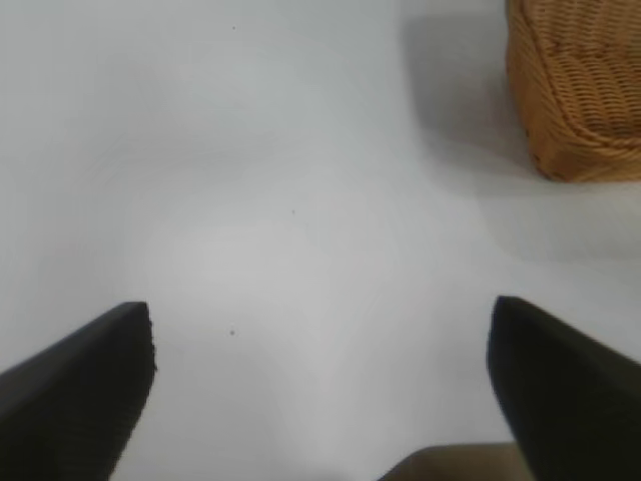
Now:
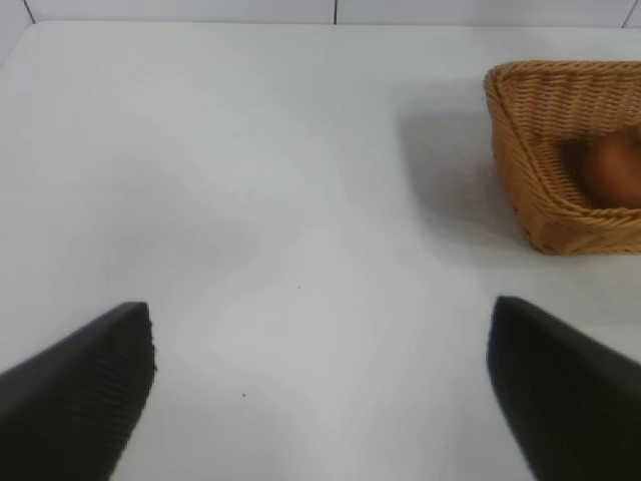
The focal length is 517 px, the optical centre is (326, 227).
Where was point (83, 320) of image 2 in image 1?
[58, 251]
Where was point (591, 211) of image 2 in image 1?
[612, 141]
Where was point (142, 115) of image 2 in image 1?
[111, 13]
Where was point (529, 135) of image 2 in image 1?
[548, 44]
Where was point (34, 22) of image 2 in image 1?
out of view
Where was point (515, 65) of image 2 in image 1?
out of view
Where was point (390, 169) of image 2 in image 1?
[390, 82]
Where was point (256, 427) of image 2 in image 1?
[244, 364]
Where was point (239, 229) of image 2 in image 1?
[224, 151]
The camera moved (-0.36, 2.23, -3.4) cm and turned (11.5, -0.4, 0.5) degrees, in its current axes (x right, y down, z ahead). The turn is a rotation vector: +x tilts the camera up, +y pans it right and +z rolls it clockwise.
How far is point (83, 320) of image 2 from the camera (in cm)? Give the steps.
Same point in image 1: (58, 251)
Lens distortion: small
Without the rotation = (58, 251) rotated by (-11.5, 0.4, -0.5) degrees = (55, 360)
Shift in y = 360 − 320 = 40 px
Pixels from centre = 360 − 227 = 133 px
Depth = (focal length × move down − pixels from centre × move ahead) / shift = (517 × 2.23 − 133 × (-3.4)) / 40 = (1152.91 − (-452.2)) / 40 = 1605.11 / 40 = 40.1 cm
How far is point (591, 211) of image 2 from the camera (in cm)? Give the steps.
Same point in image 1: (612, 141)
Lens distortion: small
Without the rotation = (612, 141) rotated by (-11.5, 0.4, -0.5) degrees = (613, 243)
Shift in y = 243 − 211 = 32 px
Pixels from centre = 243 − 227 = 16 px
Depth = (focal length × move down − pixels from centre × move ahead) / shift = (517 × 2.23 − 16 × (-3.4)) / 32 = (1152.91 − (-54.4)) / 32 = 1207.31 / 32 = 37.7 cm
